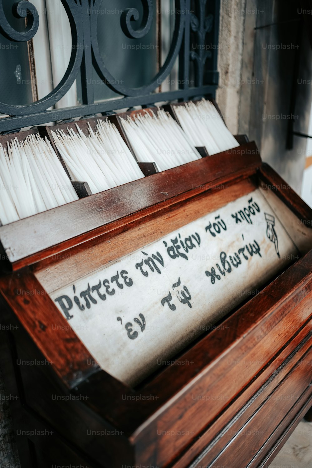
**What's the depth to the wooden slat at pixel (132, 236)? Round it.**
4 feet

